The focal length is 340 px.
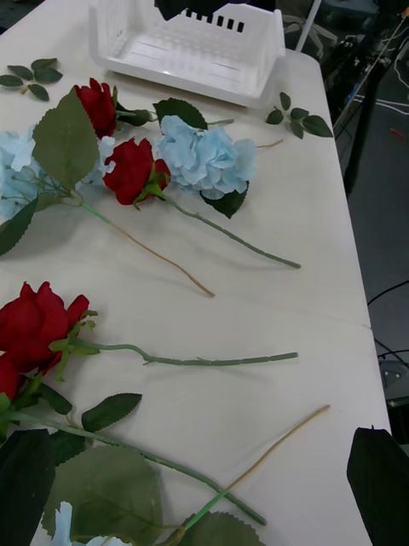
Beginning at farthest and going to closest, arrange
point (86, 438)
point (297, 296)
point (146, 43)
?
point (146, 43) > point (297, 296) > point (86, 438)

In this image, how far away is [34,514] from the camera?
9.0 cm

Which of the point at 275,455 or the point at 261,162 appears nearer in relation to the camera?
the point at 275,455

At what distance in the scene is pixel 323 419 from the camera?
1.201 ft

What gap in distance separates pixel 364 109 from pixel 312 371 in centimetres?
107.4

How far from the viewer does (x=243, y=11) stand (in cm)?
77.0

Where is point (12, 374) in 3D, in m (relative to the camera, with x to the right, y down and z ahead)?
(-0.159, 0.085, 0.276)

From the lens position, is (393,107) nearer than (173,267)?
No

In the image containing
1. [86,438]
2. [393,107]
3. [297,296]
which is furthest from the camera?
[393,107]

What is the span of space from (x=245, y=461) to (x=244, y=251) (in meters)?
0.268

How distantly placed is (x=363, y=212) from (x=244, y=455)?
6.014 ft

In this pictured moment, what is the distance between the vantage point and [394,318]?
4.876 ft

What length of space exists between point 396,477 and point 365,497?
1.7 centimetres

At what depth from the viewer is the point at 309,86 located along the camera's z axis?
2.782ft

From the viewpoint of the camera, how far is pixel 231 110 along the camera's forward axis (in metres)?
0.698

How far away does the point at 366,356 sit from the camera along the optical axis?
425 millimetres

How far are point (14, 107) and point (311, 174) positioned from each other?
1.756 feet

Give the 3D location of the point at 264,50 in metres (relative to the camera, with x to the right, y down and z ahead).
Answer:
(0.142, -0.512, 0.762)

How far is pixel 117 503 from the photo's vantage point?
0.284 meters

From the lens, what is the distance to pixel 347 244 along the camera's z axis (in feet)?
1.762

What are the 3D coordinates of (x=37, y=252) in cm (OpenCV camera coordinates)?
(-20.3, -2.6, 41.0)

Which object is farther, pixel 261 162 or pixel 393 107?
pixel 393 107

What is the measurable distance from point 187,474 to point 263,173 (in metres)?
0.482
